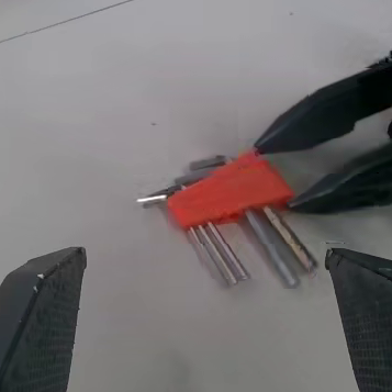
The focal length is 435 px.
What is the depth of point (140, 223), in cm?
17.8
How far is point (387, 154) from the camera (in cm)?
16.9
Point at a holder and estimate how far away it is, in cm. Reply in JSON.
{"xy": [230, 193], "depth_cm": 17.9}
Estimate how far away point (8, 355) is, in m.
0.06
